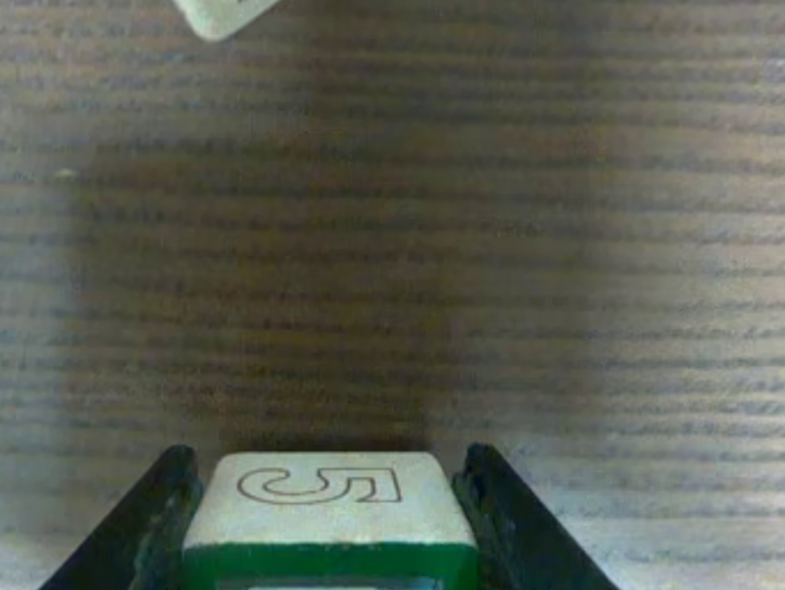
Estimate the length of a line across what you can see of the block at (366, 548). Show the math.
True size ≈ 2.8 cm
Edge pixels: (185, 548), (475, 548)
Apparent size = 475 − 185 = 290 px
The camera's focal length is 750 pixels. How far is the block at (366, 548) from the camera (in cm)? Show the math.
Distance from the camera = focal length × true size ÷ apparent size = 750 × 2.8 ÷ 290 = 7.2 cm
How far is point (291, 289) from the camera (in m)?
0.105
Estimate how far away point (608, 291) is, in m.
0.106
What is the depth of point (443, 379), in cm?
10.6
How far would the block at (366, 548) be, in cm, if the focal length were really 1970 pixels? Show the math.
Distance from the camera = focal length × true size ÷ apparent size = 1970 × 2.8 ÷ 290 = 19.0 cm
